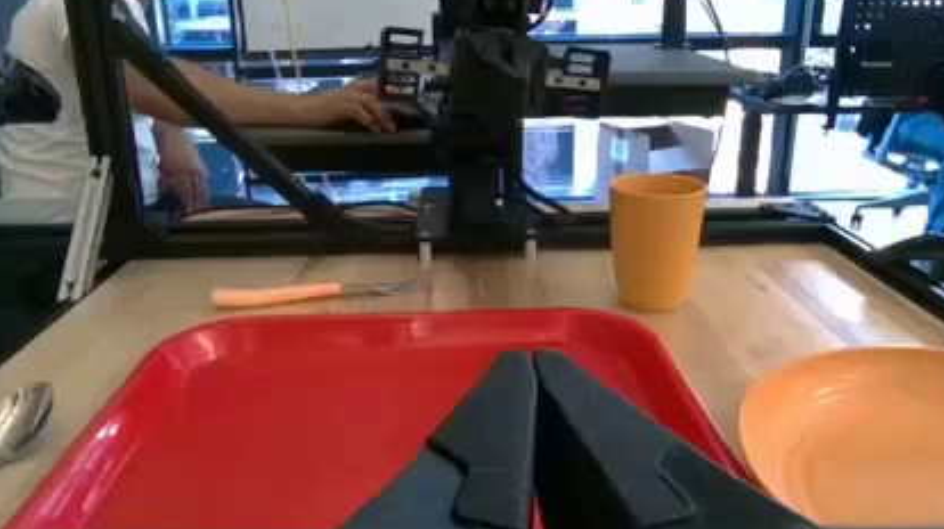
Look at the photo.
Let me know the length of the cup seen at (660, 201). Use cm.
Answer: 11.6 centimetres.
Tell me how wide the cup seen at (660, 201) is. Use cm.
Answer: 6.9 centimetres.
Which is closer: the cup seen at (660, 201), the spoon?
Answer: The spoon.
